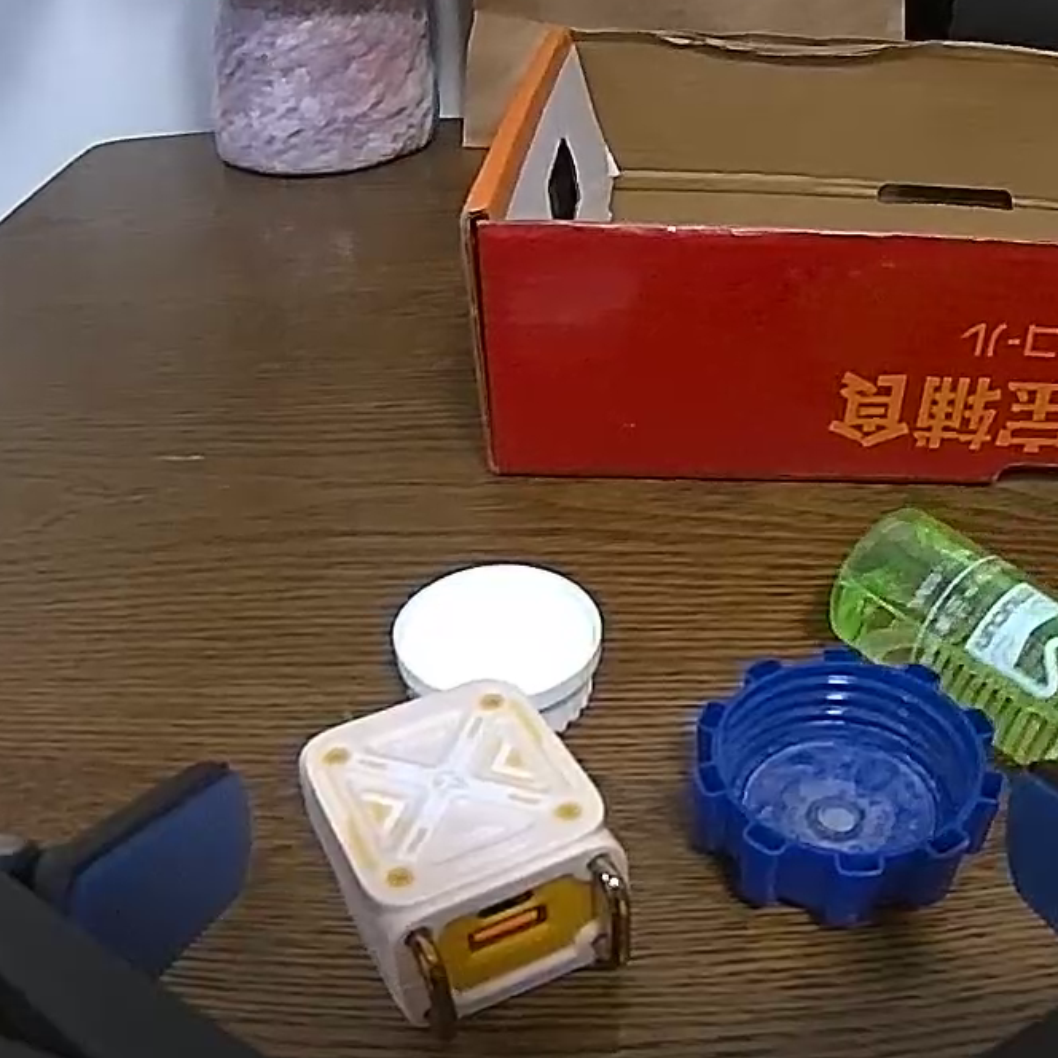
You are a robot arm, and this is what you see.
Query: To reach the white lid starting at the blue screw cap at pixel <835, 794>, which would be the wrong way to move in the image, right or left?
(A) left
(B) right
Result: (B) right
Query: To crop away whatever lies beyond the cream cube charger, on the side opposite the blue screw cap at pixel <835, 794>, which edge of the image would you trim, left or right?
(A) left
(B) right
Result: (A) left
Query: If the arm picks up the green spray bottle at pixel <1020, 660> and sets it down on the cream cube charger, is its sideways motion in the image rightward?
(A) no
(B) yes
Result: (A) no
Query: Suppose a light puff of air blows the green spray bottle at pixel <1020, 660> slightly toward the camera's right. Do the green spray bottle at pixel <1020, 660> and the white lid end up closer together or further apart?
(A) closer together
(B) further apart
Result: (B) further apart
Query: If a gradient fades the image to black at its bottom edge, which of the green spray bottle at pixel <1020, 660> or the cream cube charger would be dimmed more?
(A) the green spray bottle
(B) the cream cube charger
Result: (B) the cream cube charger
